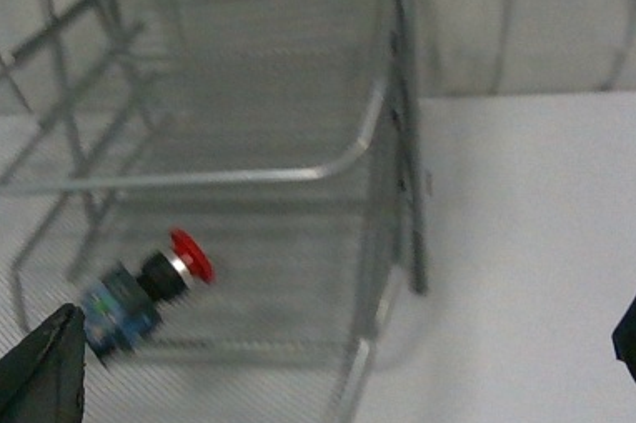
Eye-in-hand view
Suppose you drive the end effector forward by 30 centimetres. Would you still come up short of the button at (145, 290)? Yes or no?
no

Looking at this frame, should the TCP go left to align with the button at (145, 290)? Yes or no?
yes

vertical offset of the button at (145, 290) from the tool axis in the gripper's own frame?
down 17.4 centimetres

